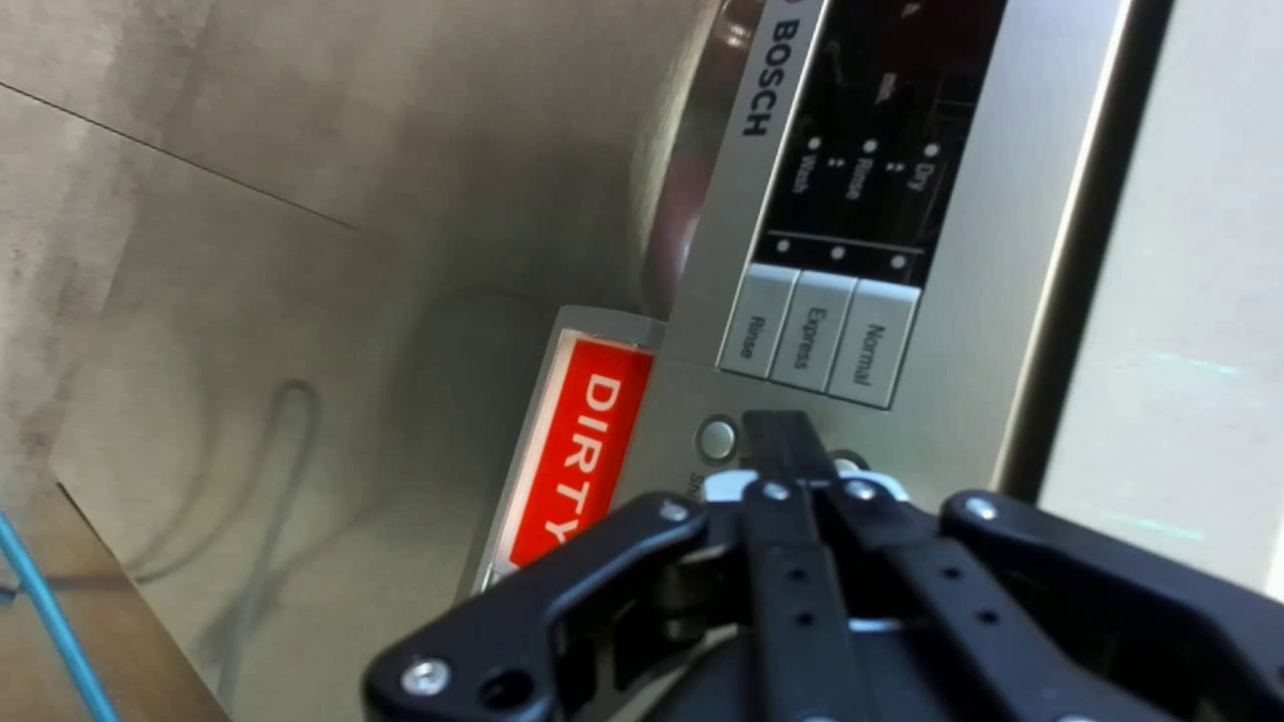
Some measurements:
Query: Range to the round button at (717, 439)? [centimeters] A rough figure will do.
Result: 19 cm
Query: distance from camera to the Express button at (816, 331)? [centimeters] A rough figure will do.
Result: 18 cm
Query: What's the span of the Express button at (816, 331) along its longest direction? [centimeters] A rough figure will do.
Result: 3 cm
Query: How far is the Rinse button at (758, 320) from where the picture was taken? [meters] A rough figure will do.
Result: 0.19 m
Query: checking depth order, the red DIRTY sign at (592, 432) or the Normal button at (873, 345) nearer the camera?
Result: the Normal button
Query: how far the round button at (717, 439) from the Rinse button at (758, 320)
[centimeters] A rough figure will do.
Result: 3 cm
